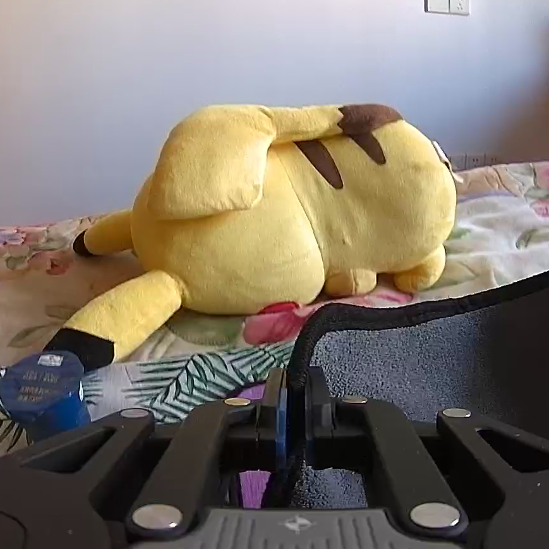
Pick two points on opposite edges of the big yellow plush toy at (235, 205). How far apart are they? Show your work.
Real size ≈ 22.5 cm
Edge pixels: (212, 105), (261, 312)
Apparent size = √((261 - 212)² + (312 - 105)²) = 213 px
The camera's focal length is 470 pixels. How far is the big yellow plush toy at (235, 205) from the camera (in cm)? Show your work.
Distance = focal length × real size / apparent size = 470 × 22.5 / 213 = 49.6 cm
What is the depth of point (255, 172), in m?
0.454
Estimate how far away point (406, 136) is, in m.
0.519
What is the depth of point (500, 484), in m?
0.065
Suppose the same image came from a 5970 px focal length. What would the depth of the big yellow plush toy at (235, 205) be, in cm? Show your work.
Distance = focal length × real size / apparent size = 5970 × 22.5 / 213 = 630.6 cm
